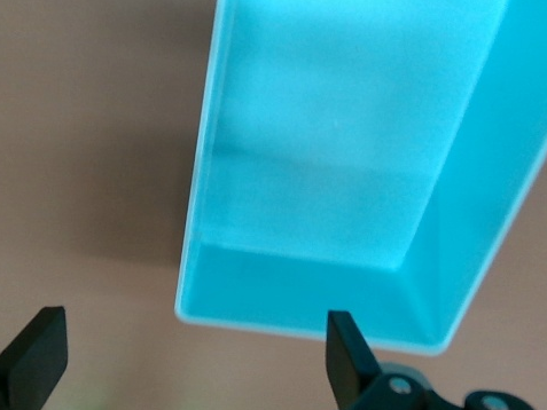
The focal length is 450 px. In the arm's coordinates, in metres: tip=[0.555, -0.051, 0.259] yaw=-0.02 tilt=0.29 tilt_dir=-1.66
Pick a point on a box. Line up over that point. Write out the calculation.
Box: pixel (485, 181)
Where the gripper would land: (220, 113)
Gap right in the picture ≈ 0.216 m
Gap up in the picture ≈ -0.040 m
Picture right, in the arm's axes = (cos(yaw), sin(yaw)) = (cos(-0.02), sin(-0.02)) = (1.000, -0.020)
Picture up, in the arm's axes = (-sin(yaw), cos(yaw)) = (0.020, 1.000)
Move = gap right * picture right + gap up * picture up = 0.216 * (1.000, -0.020) + (-0.040) * (0.020, 1.000) = (0.215, -0.044) m
Target = tip + move = (0.555, -0.051) + (0.215, -0.044) = (0.770, -0.095) m
Distance to move = sqrt(0.215^2 + (-0.044)^2) = 0.219 m
Lined up already (within 0.02 m)? 0.219 >= 0.02, so no
